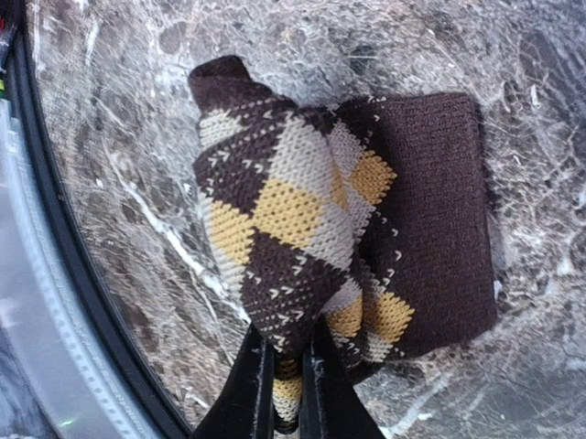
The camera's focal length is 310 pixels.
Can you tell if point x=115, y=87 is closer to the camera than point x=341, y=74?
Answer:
No
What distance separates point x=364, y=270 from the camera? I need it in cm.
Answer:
8.8 cm
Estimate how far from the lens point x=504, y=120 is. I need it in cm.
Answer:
6.9 cm
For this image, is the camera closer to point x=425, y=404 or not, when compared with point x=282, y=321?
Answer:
No
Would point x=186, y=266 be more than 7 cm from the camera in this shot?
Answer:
Yes
